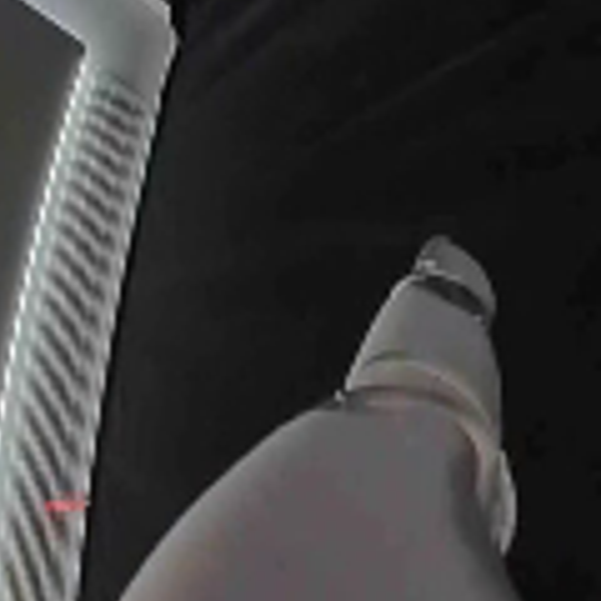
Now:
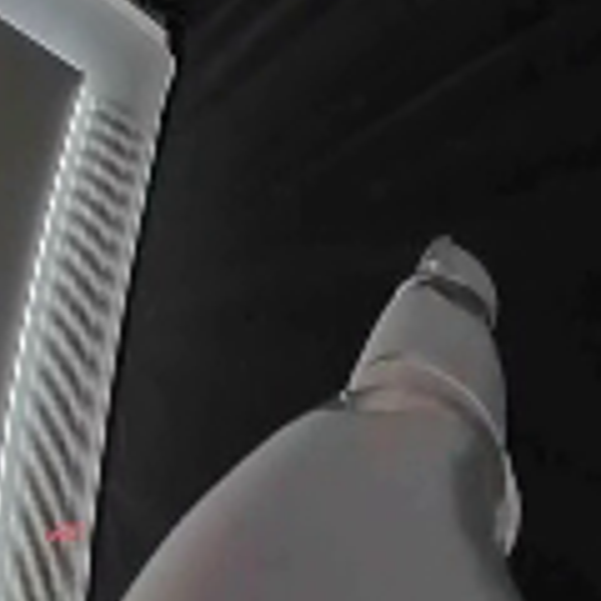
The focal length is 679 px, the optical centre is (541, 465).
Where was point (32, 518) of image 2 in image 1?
[28, 489]
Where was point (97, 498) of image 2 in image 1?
[92, 471]
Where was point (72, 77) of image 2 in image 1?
[74, 50]
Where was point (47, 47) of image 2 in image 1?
[50, 18]
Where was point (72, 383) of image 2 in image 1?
[68, 357]
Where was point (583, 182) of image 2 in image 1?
[583, 172]
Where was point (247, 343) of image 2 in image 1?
[246, 320]
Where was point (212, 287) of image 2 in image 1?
[211, 264]
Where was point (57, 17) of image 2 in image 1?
out of view
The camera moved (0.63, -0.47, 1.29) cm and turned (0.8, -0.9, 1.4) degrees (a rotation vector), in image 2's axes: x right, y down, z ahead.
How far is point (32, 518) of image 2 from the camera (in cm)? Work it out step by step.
Same point in image 1: (28, 489)
Lens distortion: too large to triangulate
Estimated depth ≈ 113.2 cm
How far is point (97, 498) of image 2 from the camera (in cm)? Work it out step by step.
Same point in image 1: (92, 471)
Lens distortion: too large to triangulate
Estimated depth ≈ 122.3 cm
